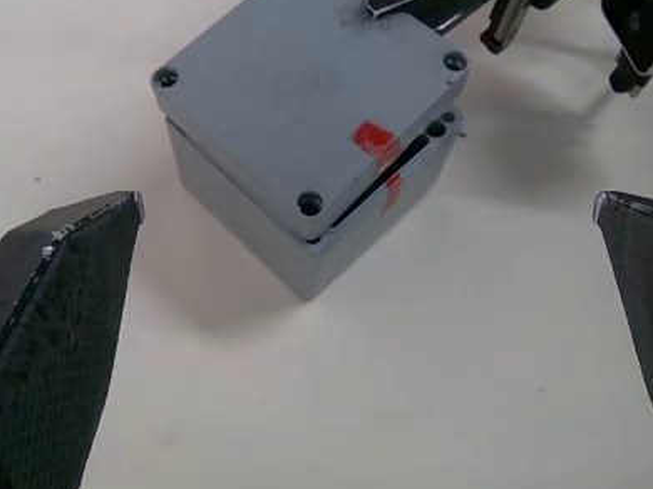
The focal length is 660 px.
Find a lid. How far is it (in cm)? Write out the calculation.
Pixel: (308, 81)
Edges: (223, 170), (374, 18)
Span in the image = sqrt((374 - 223)^2 + (170 - 18)^2) = 214 px
Physical span: about 6.9 cm
Distance from the camera = focal length * physical span / span in the image = 660 * 6.9 / 214 = 21.3 cm
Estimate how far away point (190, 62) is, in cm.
20.9
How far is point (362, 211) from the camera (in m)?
0.207
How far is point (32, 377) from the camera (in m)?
0.065
